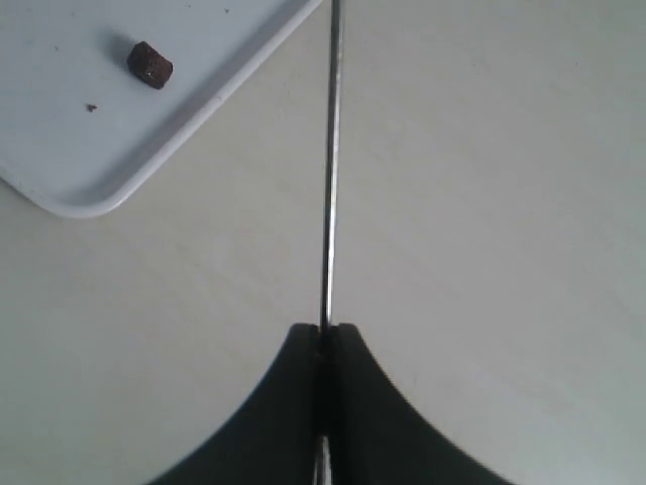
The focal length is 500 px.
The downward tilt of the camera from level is 69°.
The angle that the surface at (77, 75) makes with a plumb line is 90°.
